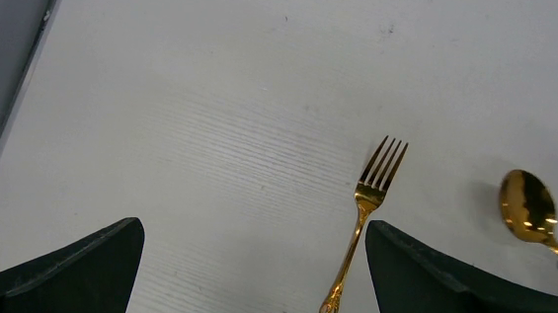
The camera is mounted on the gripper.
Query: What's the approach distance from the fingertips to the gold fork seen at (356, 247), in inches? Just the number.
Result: 3.5
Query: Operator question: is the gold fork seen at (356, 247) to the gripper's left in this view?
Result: Nope.
